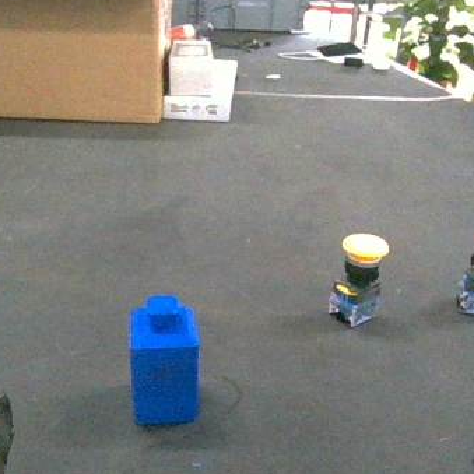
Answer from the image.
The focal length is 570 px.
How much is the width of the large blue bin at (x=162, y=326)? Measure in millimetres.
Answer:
~45 mm
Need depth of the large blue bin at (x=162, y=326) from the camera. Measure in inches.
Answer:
~15.0 in
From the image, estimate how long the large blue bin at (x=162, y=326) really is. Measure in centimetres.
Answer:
~9.3 cm
